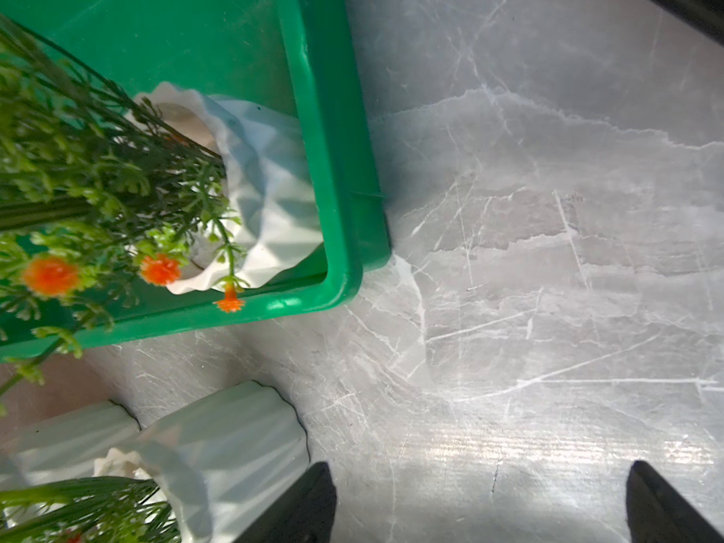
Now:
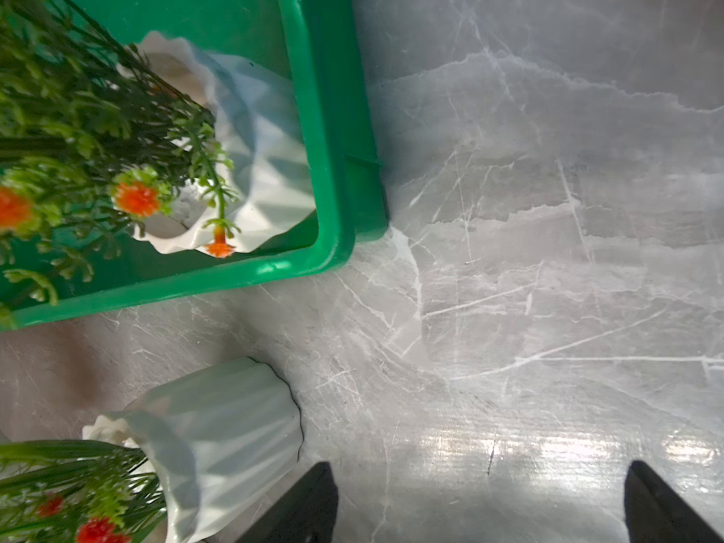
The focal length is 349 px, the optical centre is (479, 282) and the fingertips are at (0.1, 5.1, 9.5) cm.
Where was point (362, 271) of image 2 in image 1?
[366, 297]
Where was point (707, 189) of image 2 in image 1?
[697, 221]
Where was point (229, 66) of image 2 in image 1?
[238, 112]
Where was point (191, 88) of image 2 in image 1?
[199, 131]
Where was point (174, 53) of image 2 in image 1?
[186, 103]
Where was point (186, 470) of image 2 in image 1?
[198, 500]
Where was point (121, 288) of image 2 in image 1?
[129, 322]
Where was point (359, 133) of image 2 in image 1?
[362, 166]
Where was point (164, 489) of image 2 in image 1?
[177, 518]
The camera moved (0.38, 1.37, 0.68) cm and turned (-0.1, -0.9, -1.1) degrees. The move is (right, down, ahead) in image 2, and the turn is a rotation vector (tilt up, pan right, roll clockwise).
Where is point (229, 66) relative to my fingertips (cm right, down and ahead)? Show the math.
Same point in image 1: (238, 112)
Lens distortion: small
Without the rotation = (238, 112) rotated by (0.1, 0.9, 1.1) degrees = (249, 109)
Shift in y = 109 - 66 = 43 px
Pixels from centre = 109 - 282 = -173 px
Depth = (focal length × move down - pixels from centre × move ahead) / shift = (349 × 1.37 - (-173) × 0.68) / 43 = (478.13 - (-117.64)) / 43 = 595.77 / 43 = 13.9 cm
Right of the camera ≈ -10.0 cm
Down from the camera ≈ -8.1 cm
Offset = (right, down, depth) - fingertips = (-10.0, -8.1, 13.9) - (0.1, 5.1, 9.5) = (-10.1, -13.2, 4.4) cm
Between the fingers? no
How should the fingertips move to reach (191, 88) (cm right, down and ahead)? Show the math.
Same point in image 1: (199, 131)
Lens distortion: small
Without the rotation = (199, 131) rotated by (0.1, 0.9, 1.1) degrees = (211, 127)
Shift in y = 127 - 88 = 39 px
Pixels from centre = 127 - 282 = -155 px
Depth = (focal length × move down - pixels from centre × move ahead) / shift = (349 × 1.37 - (-155) × 0.68) / 39 = (478.13 - (-105.4)) / 39 = 583.53 / 39 = 15.0 cm
Right of the camera ≈ -12.4 cm
Down from the camera ≈ -7.8 cm
Offset = (right, down, depth) - fingertips = (-12.4, -7.8, 15.0) - (0.1, 5.1, 9.5) = (-12.5, -12.9, 5.5) cm
Between the fingers? no
